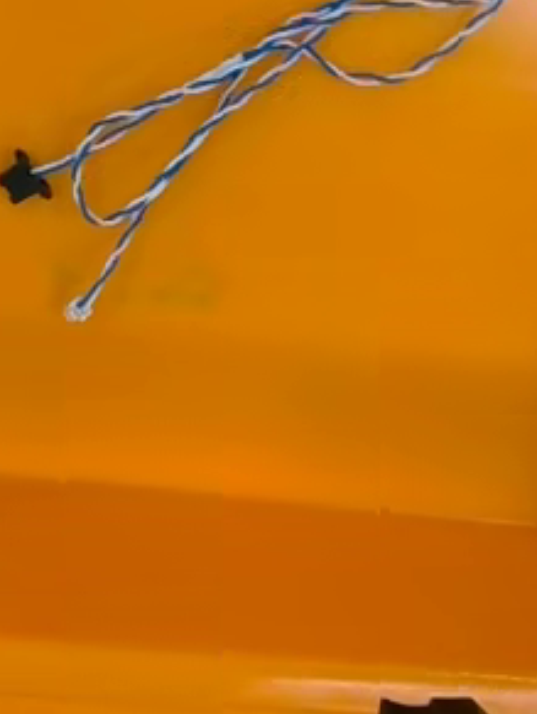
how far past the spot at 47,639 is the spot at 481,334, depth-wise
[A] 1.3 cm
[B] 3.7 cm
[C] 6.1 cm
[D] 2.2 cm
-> C
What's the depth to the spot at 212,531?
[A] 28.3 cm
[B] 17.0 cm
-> A
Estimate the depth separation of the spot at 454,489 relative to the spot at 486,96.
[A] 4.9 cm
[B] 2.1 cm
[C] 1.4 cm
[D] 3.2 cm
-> A
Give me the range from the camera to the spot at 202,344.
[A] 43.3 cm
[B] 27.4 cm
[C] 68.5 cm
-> B
